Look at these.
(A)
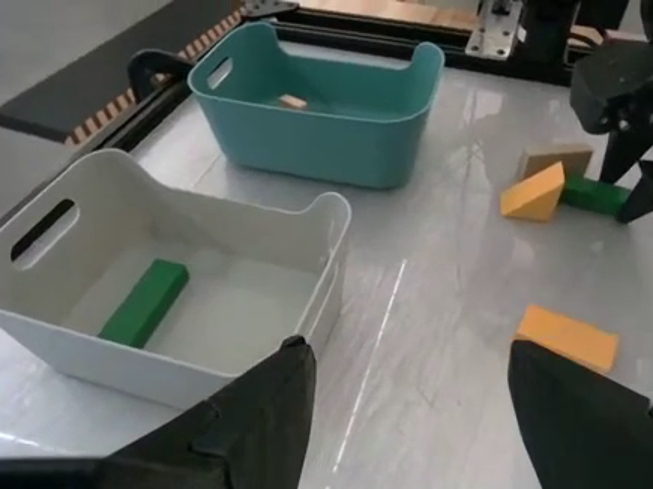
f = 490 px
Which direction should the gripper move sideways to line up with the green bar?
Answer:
left
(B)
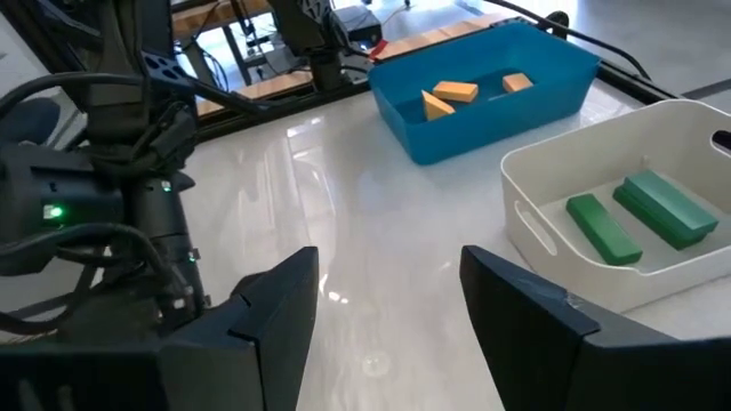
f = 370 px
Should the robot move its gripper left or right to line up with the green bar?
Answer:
right
